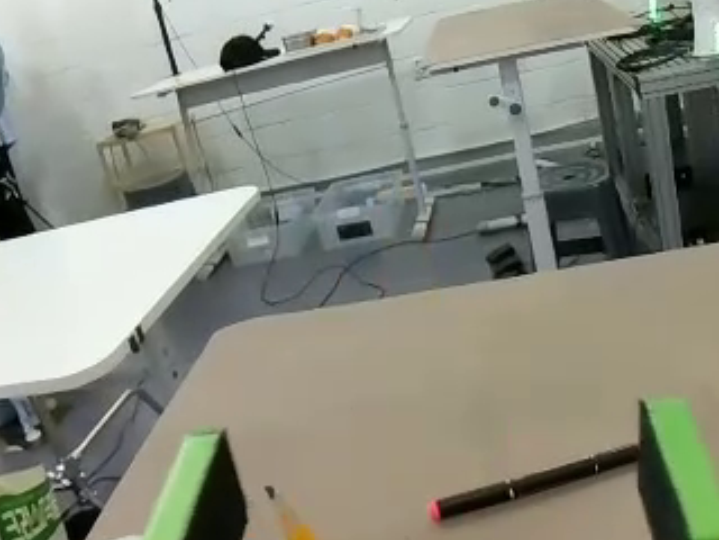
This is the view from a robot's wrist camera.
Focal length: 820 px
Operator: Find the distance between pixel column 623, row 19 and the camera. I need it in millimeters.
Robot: 2347 mm
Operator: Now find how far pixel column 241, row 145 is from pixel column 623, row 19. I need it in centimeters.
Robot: 247.2 cm
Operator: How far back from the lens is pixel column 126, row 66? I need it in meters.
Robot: 4.226 m
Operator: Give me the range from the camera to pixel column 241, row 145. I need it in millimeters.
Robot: 4344 mm
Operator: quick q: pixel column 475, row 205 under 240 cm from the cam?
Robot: no
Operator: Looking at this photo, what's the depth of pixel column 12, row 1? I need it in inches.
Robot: 162.7 in
